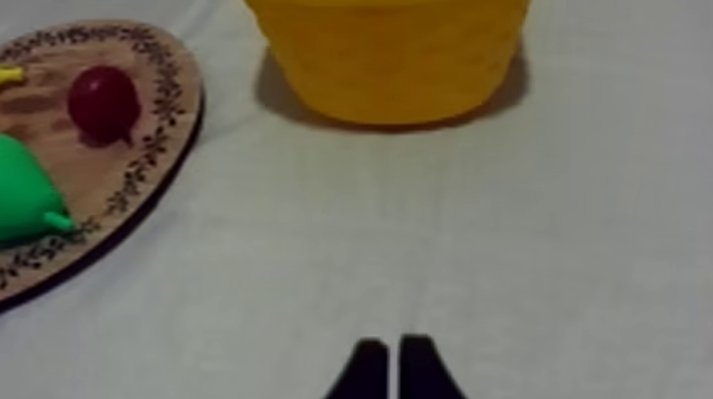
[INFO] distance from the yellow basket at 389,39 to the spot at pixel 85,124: 8 inches
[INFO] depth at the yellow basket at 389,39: 14 inches
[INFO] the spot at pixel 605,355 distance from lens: 11 inches
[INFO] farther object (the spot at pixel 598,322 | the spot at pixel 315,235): The spot at pixel 315,235
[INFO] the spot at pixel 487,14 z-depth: 13 inches
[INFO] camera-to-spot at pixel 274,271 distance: 13 inches
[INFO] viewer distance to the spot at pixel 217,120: 17 inches
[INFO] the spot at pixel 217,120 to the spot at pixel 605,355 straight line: 11 inches
